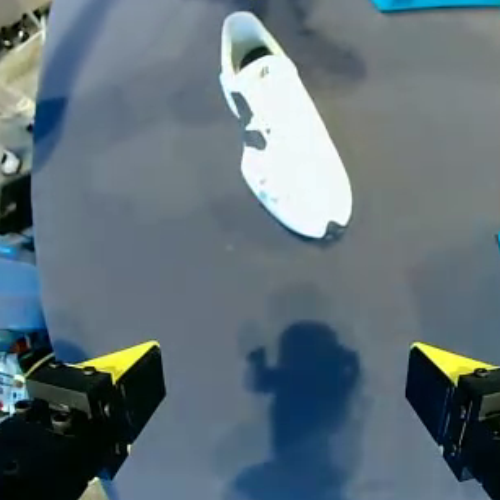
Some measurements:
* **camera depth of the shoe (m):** 0.357
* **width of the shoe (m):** 0.090
